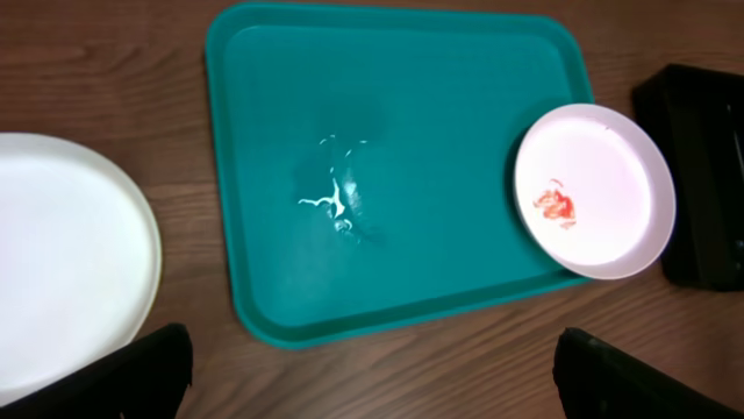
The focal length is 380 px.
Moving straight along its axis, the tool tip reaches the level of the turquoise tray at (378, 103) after 12.1 inches.
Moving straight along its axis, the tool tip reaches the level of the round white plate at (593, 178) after 12.6 inches.
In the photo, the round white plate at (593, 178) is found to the right of the gripper.
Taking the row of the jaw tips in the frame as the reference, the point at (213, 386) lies below it.
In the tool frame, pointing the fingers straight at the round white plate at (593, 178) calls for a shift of 9.6 inches right and 3.1 inches down.
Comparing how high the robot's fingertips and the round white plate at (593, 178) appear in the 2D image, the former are lower.
